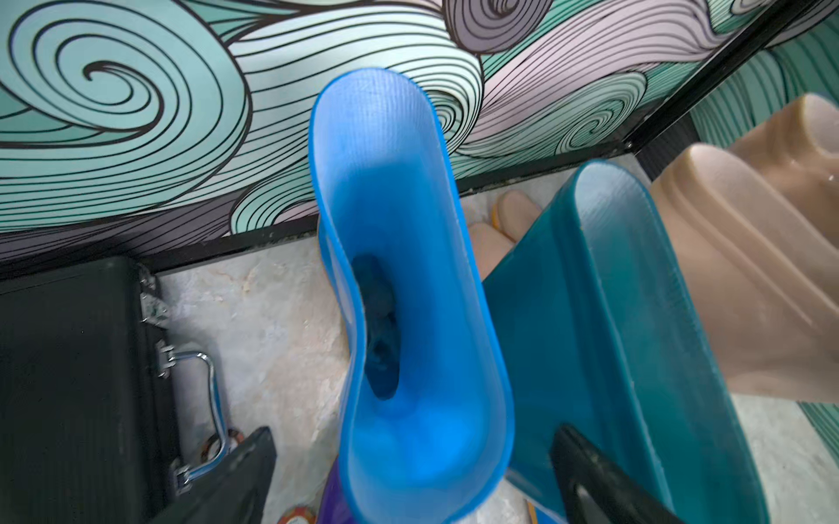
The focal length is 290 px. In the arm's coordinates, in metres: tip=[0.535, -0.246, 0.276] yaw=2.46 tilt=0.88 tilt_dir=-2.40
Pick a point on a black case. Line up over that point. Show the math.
Black case: at (88, 433)
Going straight down, the gripper lands at: (373, 410)
Gap right in the picture ≈ -0.227 m
Gap up in the picture ≈ -0.013 m
Picture right, in the arm's axes = (cos(yaw), sin(yaw)) = (cos(2.46), sin(2.46)) = (-0.777, 0.630)
Picture up, in the arm's axes = (-sin(yaw), cos(yaw)) = (-0.630, -0.777)
Move = gap right × picture right + gap up × picture up = -0.227 × (-0.777, 0.630) + (-0.013) × (-0.630, -0.777) = (0.185, -0.133) m
Goal = tip + move = (0.535, -0.246) + (0.185, -0.133) = (0.720, -0.379) m
Distance to move = √(0.185² + (-0.133)²) = 0.228 m
Lined up before the move (within 0.02 m)? 0.228 ≥ 0.02, so no
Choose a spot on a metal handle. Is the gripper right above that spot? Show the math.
Metal handle: at (188, 352)
Going straight down, the gripper lands at: (373, 410)
Gap right in the picture ≈ -0.193 m
Gap up in the picture ≈ 0.052 m
Picture right, in the arm's axes = (cos(yaw), sin(yaw)) = (cos(2.46), sin(2.46)) = (-0.777, 0.630)
Picture up, in the arm's axes = (-sin(yaw), cos(yaw)) = (-0.630, -0.777)
Move = gap right × picture right + gap up × picture up = -0.193 × (-0.777, 0.630) + 0.052 × (-0.630, -0.777) = (0.117, -0.162) m
Goal = tip + move = (0.535, -0.246) + (0.117, -0.162) = (0.652, -0.408) m
Distance to move = √(0.117² + (-0.162)²) = 0.200 m
Lined up (within 0.02 m)? 0.200 ≥ 0.02, so no
